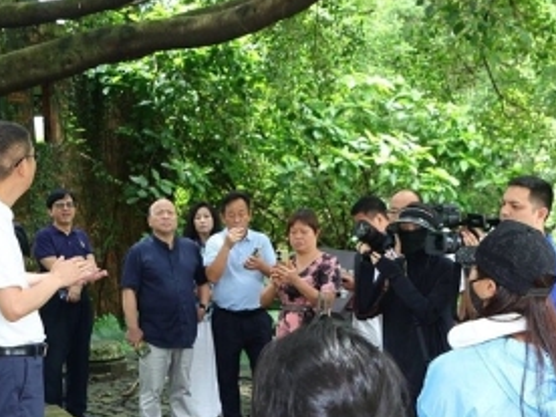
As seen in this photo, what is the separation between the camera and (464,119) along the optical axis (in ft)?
41.0

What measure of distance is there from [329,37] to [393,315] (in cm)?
551

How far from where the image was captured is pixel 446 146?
39.7ft

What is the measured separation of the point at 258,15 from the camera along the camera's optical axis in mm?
4765

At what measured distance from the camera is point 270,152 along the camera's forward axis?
11.3 metres

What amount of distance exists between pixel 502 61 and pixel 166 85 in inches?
159

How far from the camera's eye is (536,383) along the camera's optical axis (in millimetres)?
2296

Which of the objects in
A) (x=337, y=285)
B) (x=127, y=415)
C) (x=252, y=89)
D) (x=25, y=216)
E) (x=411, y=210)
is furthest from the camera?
(x=252, y=89)

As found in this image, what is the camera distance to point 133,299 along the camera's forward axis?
6.13m

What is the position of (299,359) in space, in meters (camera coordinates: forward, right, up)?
(1.57, 0.04, -0.27)

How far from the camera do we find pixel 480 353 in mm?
2329

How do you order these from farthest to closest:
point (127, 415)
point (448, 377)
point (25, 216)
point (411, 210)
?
point (25, 216), point (127, 415), point (411, 210), point (448, 377)

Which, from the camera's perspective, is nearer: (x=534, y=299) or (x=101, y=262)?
(x=534, y=299)

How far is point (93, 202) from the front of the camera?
35.7 feet

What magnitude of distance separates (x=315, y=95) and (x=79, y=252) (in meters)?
5.58

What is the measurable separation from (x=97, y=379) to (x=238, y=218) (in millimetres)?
3136

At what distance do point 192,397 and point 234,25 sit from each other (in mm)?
3084

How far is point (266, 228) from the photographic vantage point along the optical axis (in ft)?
38.3

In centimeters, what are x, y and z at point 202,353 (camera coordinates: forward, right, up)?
(668, -57, -109)

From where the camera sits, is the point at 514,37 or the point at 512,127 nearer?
the point at 514,37

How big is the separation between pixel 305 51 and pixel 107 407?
448cm

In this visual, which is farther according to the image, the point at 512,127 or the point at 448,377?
the point at 512,127

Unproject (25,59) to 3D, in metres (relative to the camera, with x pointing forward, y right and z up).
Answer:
(4.16, -1.17, 0.69)
